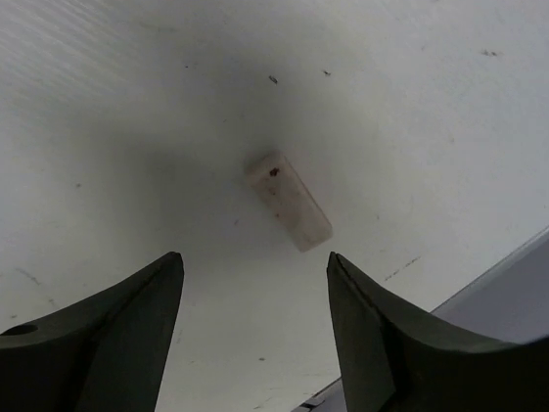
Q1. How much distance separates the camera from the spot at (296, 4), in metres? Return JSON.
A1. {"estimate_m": 0.141}

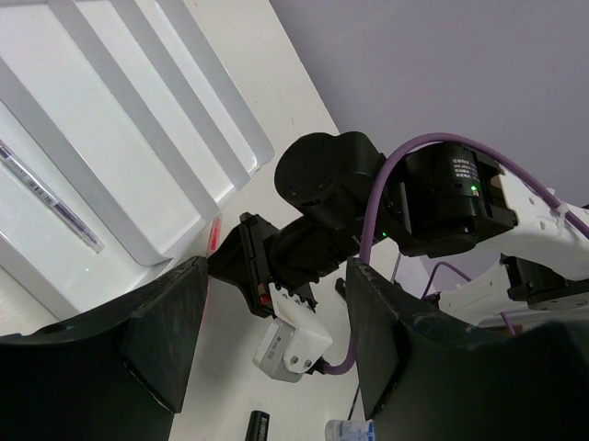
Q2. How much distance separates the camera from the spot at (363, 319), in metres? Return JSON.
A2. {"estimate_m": 0.110}

